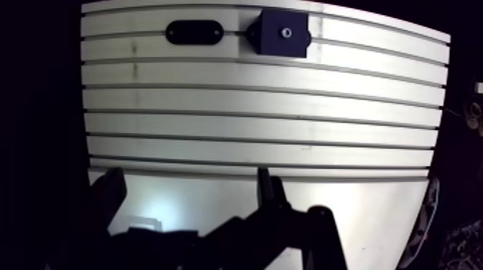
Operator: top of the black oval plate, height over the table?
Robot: 1.5 centimetres
